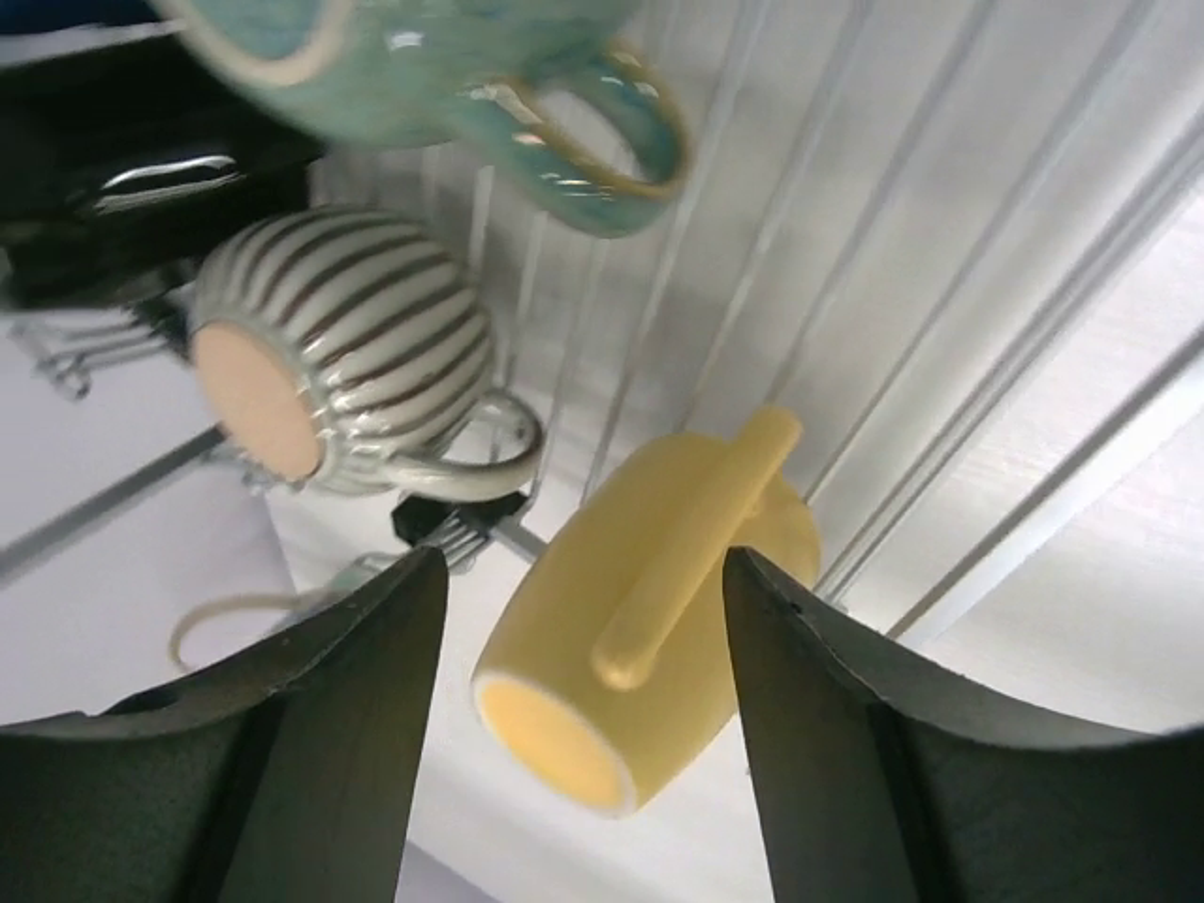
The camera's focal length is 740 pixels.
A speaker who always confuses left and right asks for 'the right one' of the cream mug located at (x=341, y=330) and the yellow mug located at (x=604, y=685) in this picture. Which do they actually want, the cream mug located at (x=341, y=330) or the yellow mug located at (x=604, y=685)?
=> The cream mug.
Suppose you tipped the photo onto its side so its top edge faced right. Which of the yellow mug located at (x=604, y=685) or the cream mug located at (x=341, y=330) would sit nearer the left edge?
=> The yellow mug.
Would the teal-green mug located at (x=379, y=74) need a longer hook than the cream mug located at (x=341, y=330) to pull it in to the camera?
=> No.
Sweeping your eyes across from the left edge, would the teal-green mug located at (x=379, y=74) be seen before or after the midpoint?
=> Before.
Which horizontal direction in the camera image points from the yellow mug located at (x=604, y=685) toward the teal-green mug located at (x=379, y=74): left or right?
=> Left.
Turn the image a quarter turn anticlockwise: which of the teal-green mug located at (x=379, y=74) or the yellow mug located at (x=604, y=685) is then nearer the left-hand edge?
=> The teal-green mug.
